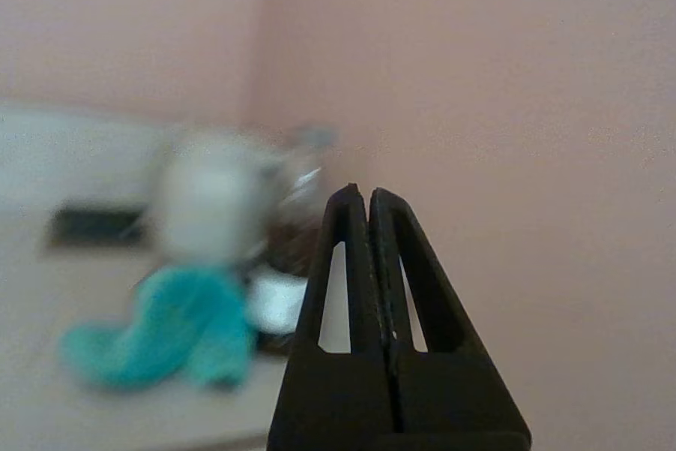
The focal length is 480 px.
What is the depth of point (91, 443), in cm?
35.1
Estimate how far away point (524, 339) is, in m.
0.357
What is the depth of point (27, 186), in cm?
71.2
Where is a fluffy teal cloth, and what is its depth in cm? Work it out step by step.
Location: (189, 332)
Endpoints: (69, 331), (245, 323)
Size in pixels = √((245 − 69)² + (331 − 323)²) = 176 px
True size ≈ 15.7 cm
Depth = focal length × true size / size in pixels = 480 × 15.7 / 176 = 42.8 cm
